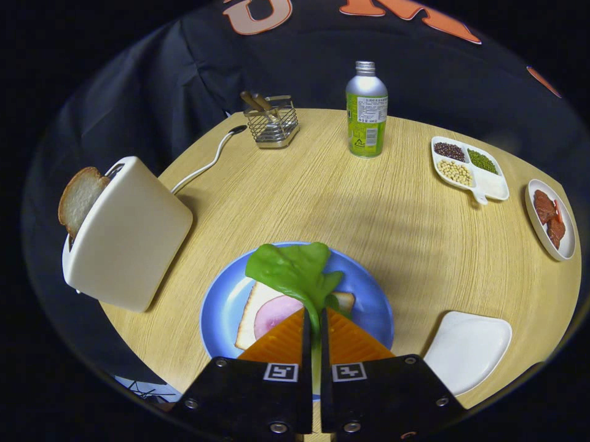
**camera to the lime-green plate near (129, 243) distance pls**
Not in view.

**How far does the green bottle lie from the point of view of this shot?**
9.6 inches.

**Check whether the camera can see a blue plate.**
Yep.

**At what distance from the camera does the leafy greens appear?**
6.1 inches.

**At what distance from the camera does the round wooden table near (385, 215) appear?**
10.0 inches.

